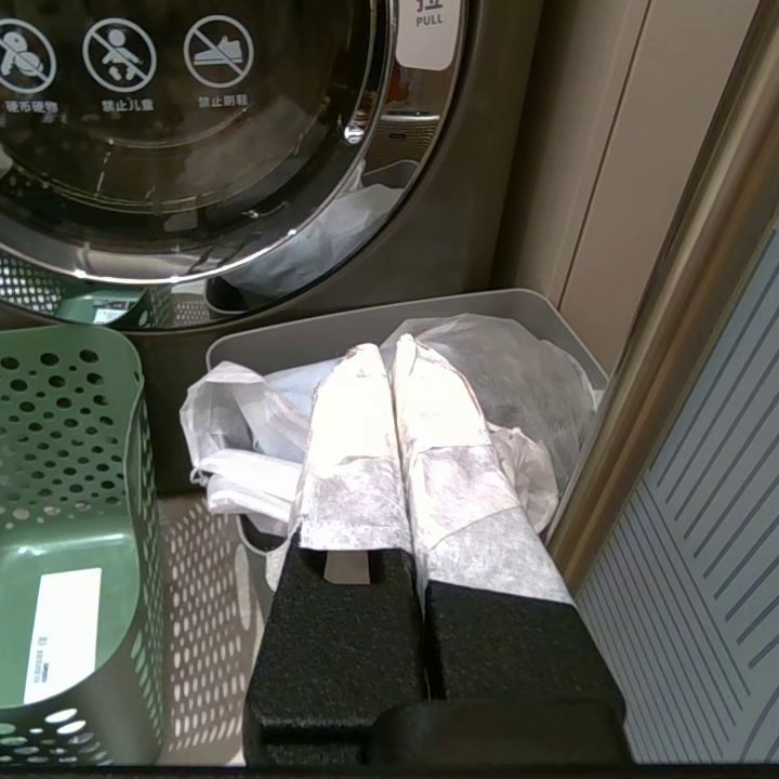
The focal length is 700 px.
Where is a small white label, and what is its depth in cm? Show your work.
Pixel: (62, 658)
Edge pixels: (32, 631), (96, 640)
Span in the image = √((96 − 32)² + (640 − 631)²) = 65 px
Actual span ≈ 7.5 cm
Depth = focal length × actual span ÷ span in the image = 700 × 7.5 ÷ 65 = 80.8 cm
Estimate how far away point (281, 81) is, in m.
0.56
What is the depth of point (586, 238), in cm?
66.5
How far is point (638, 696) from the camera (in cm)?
44.1
